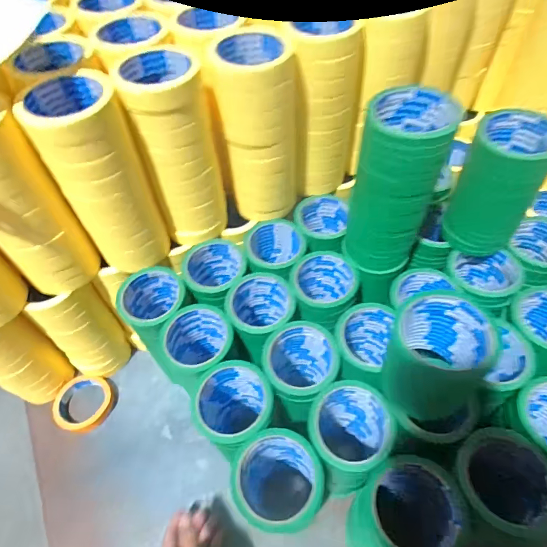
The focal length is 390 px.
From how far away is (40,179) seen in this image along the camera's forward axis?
43.4 centimetres

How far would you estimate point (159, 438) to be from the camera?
0.652 m

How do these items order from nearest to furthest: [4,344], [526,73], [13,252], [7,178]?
[7,178] < [13,252] < [4,344] < [526,73]

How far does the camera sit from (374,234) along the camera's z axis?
498mm

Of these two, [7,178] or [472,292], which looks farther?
[472,292]

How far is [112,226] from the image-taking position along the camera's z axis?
0.500 meters

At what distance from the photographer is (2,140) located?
1.276ft

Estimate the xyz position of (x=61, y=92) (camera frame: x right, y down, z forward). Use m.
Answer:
(-0.230, -0.196, 0.423)

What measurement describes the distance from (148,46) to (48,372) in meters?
0.534

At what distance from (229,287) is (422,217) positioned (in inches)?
10.54

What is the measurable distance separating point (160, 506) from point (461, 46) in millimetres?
840

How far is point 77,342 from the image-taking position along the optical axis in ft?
2.085

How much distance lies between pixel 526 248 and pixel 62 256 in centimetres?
66.7

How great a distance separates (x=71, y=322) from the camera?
1.920 ft

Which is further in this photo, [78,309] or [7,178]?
[78,309]

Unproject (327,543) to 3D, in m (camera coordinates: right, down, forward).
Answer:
(0.080, 0.401, 0.579)

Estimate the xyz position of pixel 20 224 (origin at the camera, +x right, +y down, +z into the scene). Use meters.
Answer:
(-0.286, -0.055, 0.440)

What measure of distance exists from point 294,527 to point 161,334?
0.262 metres

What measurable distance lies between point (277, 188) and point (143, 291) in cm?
25.2

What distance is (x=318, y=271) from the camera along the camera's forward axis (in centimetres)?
59.3

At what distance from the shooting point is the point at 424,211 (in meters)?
0.474

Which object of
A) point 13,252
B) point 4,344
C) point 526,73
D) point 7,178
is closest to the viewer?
point 7,178

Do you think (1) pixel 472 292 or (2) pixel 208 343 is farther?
(2) pixel 208 343
